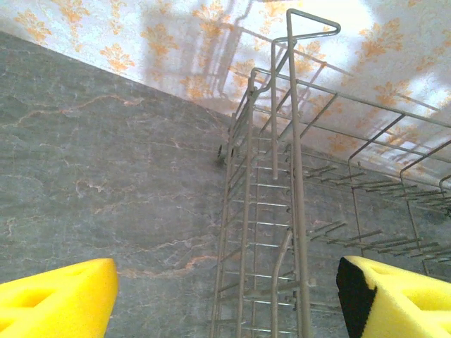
Approach-axis distance from fingertips to the rack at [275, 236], please. Answer in centimeters. Roughly is fine. Use a full sentence.
Answer:
Along where the gripper points, the separation between its tips and the rack is 27 cm.
The rack sideways from the fingers: how far, in centimeters? Roughly is fine. Use a full sentence.
Answer:
The arm's lateral step to align the jaws with the rack is 8 cm to the right.
